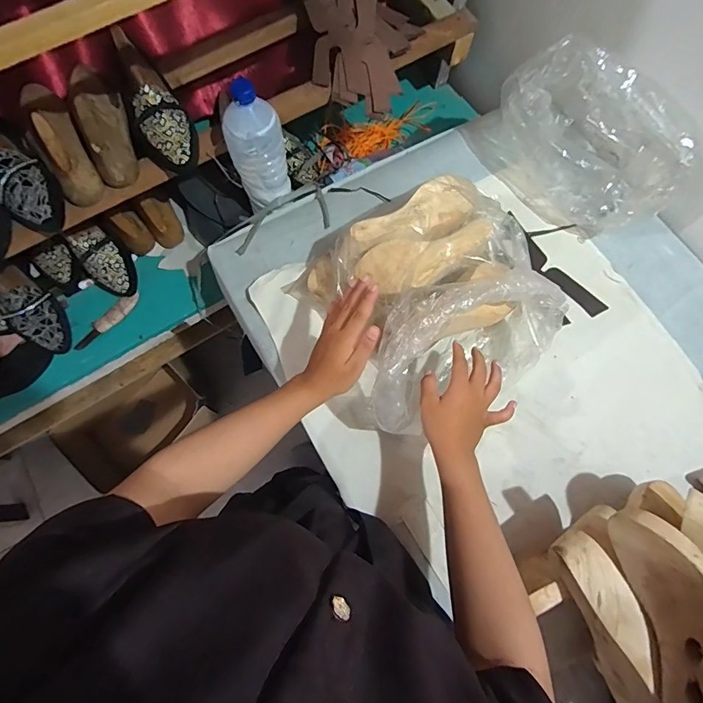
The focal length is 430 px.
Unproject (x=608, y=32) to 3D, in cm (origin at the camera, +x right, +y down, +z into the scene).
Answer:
(39.0, -48.5, 65.2)

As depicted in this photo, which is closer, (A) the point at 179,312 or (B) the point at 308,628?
(B) the point at 308,628

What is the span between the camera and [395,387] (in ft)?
1.642

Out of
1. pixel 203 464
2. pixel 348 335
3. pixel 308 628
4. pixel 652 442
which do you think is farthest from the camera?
pixel 652 442

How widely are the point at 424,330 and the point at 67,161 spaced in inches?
21.76

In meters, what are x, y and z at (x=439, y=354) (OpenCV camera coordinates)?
(0.133, 0.004, 0.649)

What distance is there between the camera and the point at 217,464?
1.412ft

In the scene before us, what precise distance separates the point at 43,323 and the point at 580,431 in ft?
2.941

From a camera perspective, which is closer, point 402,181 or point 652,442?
point 652,442

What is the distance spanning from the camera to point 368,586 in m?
0.294

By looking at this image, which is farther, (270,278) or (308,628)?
(270,278)

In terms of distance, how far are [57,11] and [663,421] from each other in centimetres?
88.1

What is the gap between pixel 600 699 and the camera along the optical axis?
51.1cm

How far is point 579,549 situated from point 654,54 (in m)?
0.670

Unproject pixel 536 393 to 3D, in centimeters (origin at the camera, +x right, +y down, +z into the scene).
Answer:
(27.2, 6.1, 63.4)

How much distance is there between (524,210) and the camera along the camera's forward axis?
2.386ft

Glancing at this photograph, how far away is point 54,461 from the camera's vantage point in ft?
4.606

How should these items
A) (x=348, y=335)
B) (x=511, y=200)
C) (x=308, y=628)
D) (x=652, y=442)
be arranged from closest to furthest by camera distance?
(x=308, y=628) < (x=348, y=335) < (x=652, y=442) < (x=511, y=200)

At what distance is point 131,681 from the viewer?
0.196 meters

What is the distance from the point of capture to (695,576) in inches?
15.19

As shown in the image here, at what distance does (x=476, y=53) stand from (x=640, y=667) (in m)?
1.034

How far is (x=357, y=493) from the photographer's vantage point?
0.583 m

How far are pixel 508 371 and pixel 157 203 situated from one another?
2.328 ft
